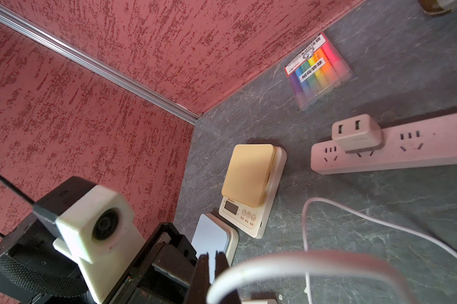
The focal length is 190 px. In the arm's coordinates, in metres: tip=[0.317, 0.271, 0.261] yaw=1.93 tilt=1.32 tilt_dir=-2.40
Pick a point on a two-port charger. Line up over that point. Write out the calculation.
Two-port charger: at (354, 134)
Going straight down, the gripper lands at: (397, 292)
Offset right in the picture ≈ 0.052 m, after correcting for the viewing angle (in raw pixels, the point is left of the landing spot)
Offset up in the picture ≈ 0.141 m
Picture right, in the arm's axes = (cos(yaw), sin(yaw)) = (cos(1.93), sin(1.93)) = (-0.352, 0.936)
Picture up, in the arm's axes = (-sin(yaw), cos(yaw)) = (-0.936, -0.352)
Move = offset right · picture right + offset up · picture up = 0.052 · (-0.352, 0.936) + 0.141 · (-0.936, -0.352) = (-0.150, -0.001) m
Target = tip + move = (0.317, 0.271) + (-0.150, -0.001) = (0.167, 0.270) m
Distance to move = √((-0.150)² + (-0.001)²) = 0.150 m
Lined up already (within 0.02 m)? 0.150 ≥ 0.02, so no
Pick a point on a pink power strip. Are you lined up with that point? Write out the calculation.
Pink power strip: at (406, 148)
Going straight down, the gripper lands at: (397, 292)
Offset right in the picture ≈ 0.079 m
Offset up in the picture ≈ 0.123 m
Picture right, in the arm's axes = (cos(yaw), sin(yaw)) = (cos(1.93), sin(1.93)) = (-0.352, 0.936)
Picture up, in the arm's axes = (-sin(yaw), cos(yaw)) = (-0.936, -0.352)
Move = offset right · picture right + offset up · picture up = 0.079 · (-0.352, 0.936) + 0.123 · (-0.936, -0.352) = (-0.143, 0.031) m
Target = tip + move = (0.317, 0.271) + (-0.143, 0.031) = (0.174, 0.302) m
Distance to move = √((-0.143)² + 0.031²) = 0.146 m
Lined up (within 0.02 m)? 0.146 ≥ 0.02, so no
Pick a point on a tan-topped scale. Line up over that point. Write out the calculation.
Tan-topped scale: at (250, 174)
Going straight down, the gripper lands at: (397, 292)
Offset right in the picture ≈ -0.141 m
Offset up in the picture ≈ 0.200 m
Picture right, in the arm's axes = (cos(yaw), sin(yaw)) = (cos(1.93), sin(1.93)) = (-0.352, 0.936)
Picture up, in the arm's axes = (-sin(yaw), cos(yaw)) = (-0.936, -0.352)
Move = offset right · picture right + offset up · picture up = -0.141 · (-0.352, 0.936) + 0.200 · (-0.936, -0.352) = (-0.138, -0.202) m
Target = tip + move = (0.317, 0.271) + (-0.138, -0.202) = (0.179, 0.069) m
Distance to move = √((-0.138)² + (-0.202)²) = 0.245 m
Lined up already (within 0.02 m)? 0.245 ≥ 0.02, so no
